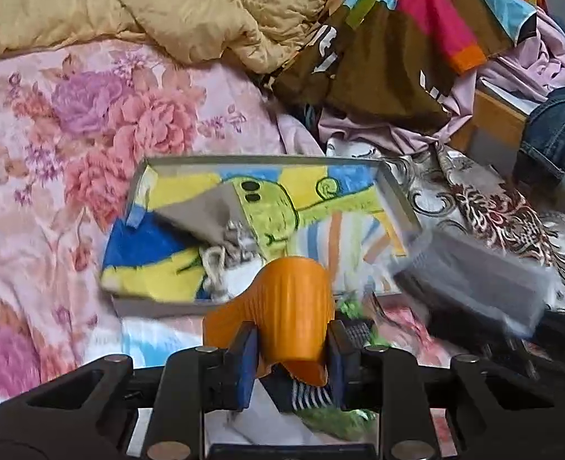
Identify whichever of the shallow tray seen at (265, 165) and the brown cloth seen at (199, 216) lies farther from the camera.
the shallow tray
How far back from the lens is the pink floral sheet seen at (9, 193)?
46.8 centimetres
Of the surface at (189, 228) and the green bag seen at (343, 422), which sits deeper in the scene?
the surface at (189, 228)
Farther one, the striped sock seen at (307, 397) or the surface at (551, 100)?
the surface at (551, 100)
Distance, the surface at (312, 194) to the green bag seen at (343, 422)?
33.5 centimetres
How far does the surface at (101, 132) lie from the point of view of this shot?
57.0 centimetres
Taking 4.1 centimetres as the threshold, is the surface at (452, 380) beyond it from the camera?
yes
